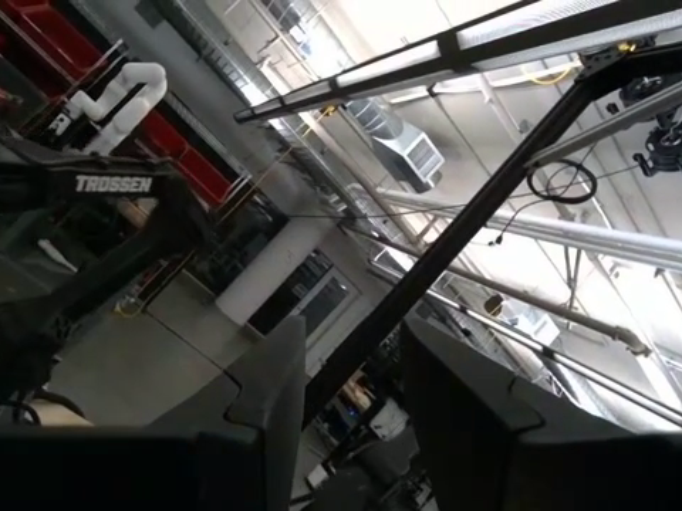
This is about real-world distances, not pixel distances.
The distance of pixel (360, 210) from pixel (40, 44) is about three hundred six centimetres.
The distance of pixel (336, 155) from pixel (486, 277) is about one hundred ninety-four centimetres.
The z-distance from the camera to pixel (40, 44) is three hundred two centimetres.
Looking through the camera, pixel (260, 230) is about four hundred fifty-five centimetres away.
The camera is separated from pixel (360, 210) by four hundred eighty-four centimetres.
